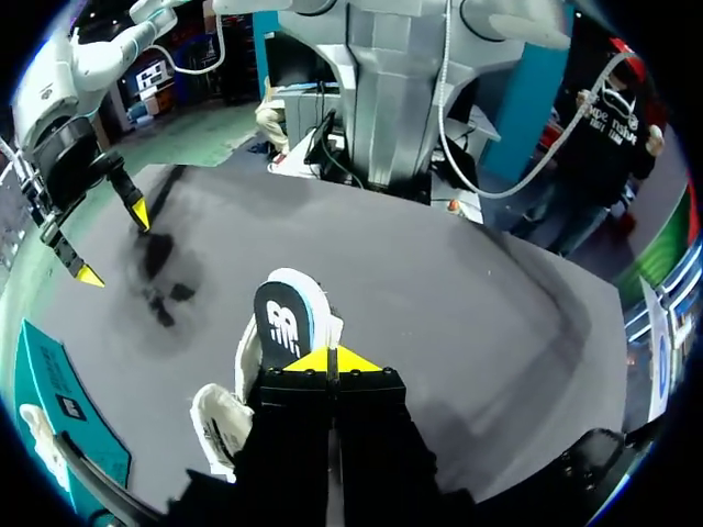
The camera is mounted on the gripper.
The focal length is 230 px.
depth check: the surface at x=380, y=124 vs the surface at x=433, y=213, which is farther surface at x=380, y=124
Please determine how far apart the surface at x=313, y=266 and the surface at x=446, y=446 are. [inches] Just the number. 12.5
Which is nearer in depth, the surface at x=446, y=446 or the surface at x=405, y=250? surface at x=446, y=446
Roughly how much farther back than the surface at x=313, y=266 is the surface at x=475, y=201? [inches] Just the number. 17.0
Work out how far the surface at x=160, y=310 is from the camera's viewpoint. [inches] Just the number. 11.3
What's the straight distance from the surface at x=160, y=310 over to the surface at x=475, y=201? [inches] Just the number. 39.2
need distance the surface at x=405, y=250 to the surface at x=433, y=213
[inches] Just the number. 4.6
